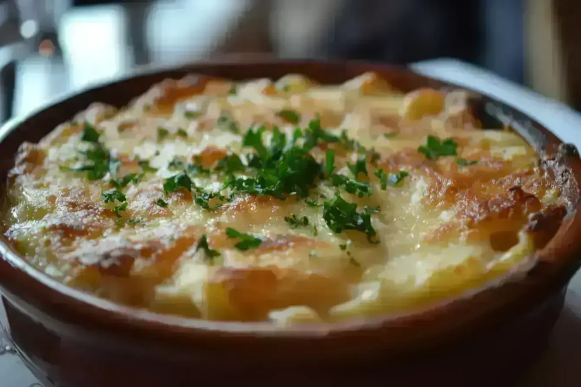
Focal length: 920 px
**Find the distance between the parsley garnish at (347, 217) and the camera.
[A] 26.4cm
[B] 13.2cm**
A

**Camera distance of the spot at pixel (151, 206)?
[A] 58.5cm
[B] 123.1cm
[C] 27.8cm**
C

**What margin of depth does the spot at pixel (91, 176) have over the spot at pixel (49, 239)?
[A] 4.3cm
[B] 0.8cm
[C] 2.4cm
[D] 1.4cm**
A

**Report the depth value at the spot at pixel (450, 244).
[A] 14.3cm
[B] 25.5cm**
B

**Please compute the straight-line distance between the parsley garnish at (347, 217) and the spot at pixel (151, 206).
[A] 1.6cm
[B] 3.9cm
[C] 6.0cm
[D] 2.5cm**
C

